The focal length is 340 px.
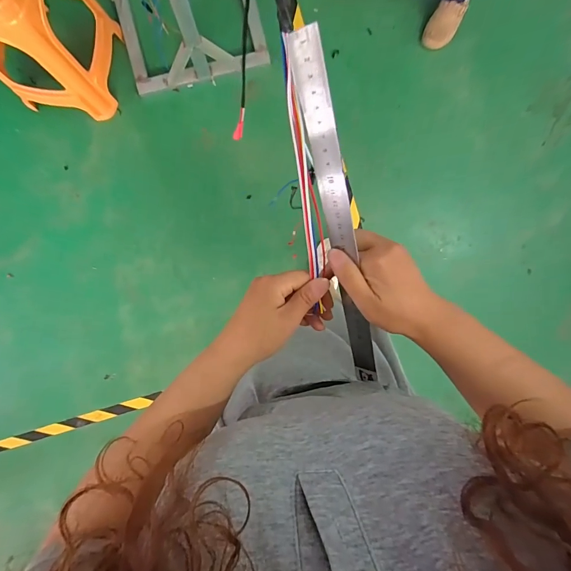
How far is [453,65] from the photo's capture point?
123.8cm

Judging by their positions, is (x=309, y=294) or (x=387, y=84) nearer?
(x=309, y=294)

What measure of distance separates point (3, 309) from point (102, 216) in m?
0.52

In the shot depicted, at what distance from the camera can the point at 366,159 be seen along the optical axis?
135.1cm

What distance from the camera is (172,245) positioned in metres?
1.28

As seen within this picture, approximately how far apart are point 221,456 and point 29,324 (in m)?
1.43

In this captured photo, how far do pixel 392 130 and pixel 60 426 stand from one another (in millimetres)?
1670

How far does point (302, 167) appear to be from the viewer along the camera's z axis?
0.907ft

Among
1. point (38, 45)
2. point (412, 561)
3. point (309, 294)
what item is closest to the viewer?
point (412, 561)

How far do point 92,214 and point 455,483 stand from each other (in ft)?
4.58

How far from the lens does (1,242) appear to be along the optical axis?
4.104 feet

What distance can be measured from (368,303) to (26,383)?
1.51 m

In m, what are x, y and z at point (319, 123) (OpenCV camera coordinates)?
(0.025, -0.120, 0.256)

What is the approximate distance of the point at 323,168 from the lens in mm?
274

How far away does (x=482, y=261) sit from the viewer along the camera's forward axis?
4.887 feet

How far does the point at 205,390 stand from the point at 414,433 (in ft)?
0.55

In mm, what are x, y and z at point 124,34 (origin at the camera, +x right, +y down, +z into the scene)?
(-564, -876, 1194)

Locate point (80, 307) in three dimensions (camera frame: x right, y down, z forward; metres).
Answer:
(-0.777, 0.084, 1.272)

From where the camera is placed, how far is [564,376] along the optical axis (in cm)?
132.6

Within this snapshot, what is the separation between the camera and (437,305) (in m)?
0.31

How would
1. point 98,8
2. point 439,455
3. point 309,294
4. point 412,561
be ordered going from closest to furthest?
1. point 412,561
2. point 439,455
3. point 309,294
4. point 98,8

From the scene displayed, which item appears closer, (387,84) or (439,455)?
(439,455)

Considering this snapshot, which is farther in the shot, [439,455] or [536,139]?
[536,139]
